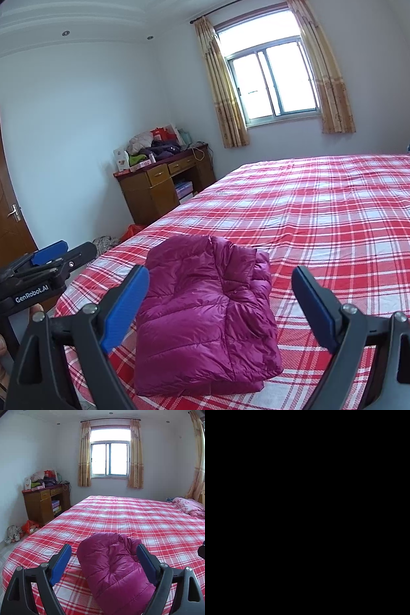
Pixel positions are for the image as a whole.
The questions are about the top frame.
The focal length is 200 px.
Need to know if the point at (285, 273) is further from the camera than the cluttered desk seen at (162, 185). No.
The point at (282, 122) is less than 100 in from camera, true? Yes.
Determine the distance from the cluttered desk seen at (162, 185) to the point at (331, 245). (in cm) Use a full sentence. As the crow flies, the cluttered desk seen at (162, 185) to the point at (331, 245) is 184.4 cm.
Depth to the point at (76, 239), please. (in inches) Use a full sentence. The point at (76, 239) has a depth from the camera of 72.8 in.
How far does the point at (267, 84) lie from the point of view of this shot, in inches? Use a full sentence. Measured from the camera, the point at (267, 84) is 79.0 in away.
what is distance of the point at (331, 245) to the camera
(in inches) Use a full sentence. The distance from the camera to the point at (331, 245) is 15.7 in.
